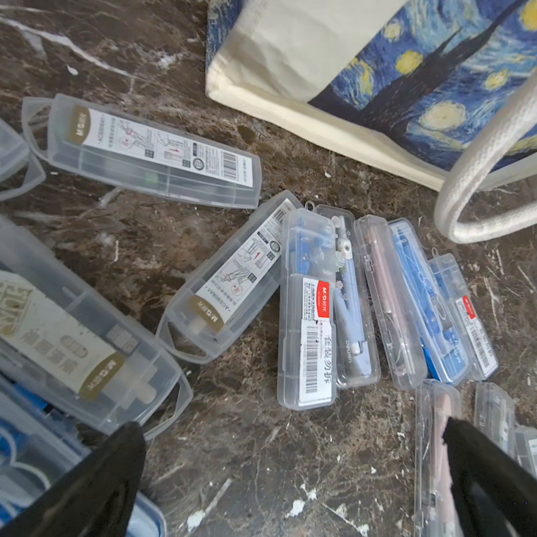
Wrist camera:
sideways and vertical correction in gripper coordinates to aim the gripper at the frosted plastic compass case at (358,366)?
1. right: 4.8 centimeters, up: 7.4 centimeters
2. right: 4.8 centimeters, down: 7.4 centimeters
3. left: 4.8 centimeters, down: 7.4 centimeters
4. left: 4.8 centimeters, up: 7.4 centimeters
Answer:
2. right: 4.8 centimeters, down: 7.4 centimeters
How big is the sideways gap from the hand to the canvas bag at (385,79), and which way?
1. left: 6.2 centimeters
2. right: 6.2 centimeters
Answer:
2. right: 6.2 centimeters
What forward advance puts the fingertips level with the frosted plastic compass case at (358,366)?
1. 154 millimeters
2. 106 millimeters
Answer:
2. 106 millimeters
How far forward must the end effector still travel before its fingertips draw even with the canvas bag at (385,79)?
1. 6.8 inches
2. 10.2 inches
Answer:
1. 6.8 inches
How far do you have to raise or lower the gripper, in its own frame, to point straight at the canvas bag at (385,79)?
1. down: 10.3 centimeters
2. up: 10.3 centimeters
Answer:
2. up: 10.3 centimeters
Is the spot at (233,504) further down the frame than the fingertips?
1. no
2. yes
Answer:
2. yes
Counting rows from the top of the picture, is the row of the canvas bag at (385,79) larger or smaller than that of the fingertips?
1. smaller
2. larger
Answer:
1. smaller
